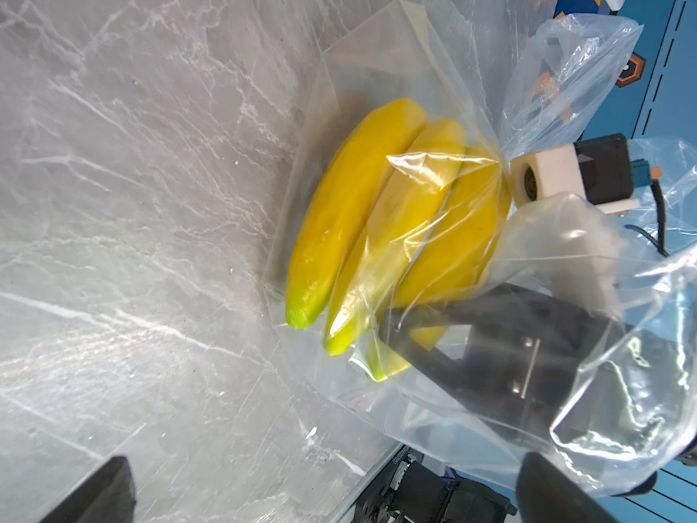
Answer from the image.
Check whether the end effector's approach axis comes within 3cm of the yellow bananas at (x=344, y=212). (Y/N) Y
